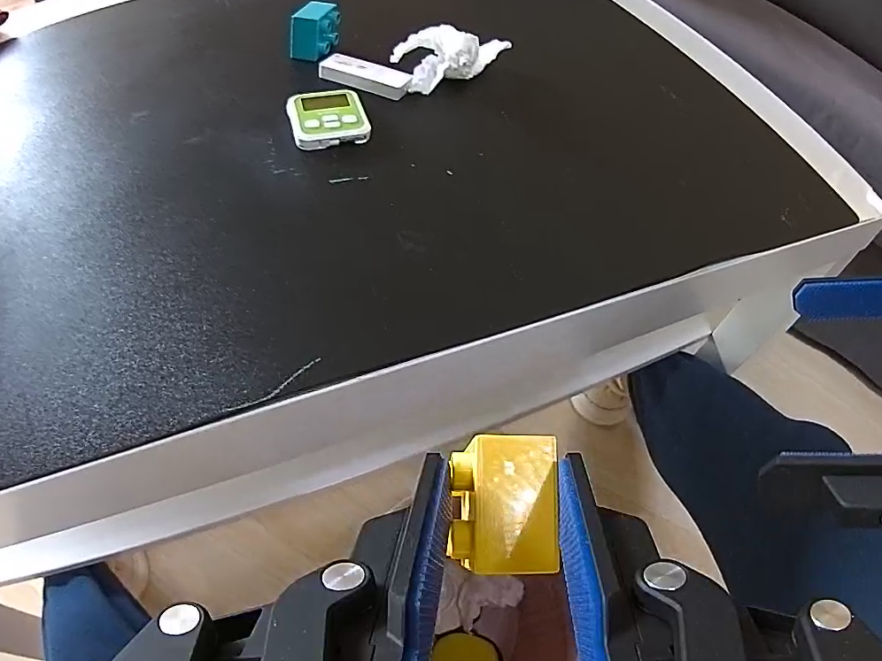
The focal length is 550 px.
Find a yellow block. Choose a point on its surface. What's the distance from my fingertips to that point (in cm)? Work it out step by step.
Where the fingertips would meet: pixel (503, 482), depth ≈ 13.1 cm
Yellow block: pixel (508, 511), depth ≈ 11.4 cm
Ahead = object depth − fingertip depth = 11.4 − 13.1 = -1.7 cm
Right of the fingertips ≈ 0.1 cm
Down from the fingertips ≈ 0.2 cm
Straight-line distance = √(ahead² + right² + down²) = √((-1.7)² + 0.1² + 0.2²) = 1.7 cm
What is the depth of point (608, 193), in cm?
28.1
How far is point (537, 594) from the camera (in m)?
0.53
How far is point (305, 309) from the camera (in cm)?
19.6
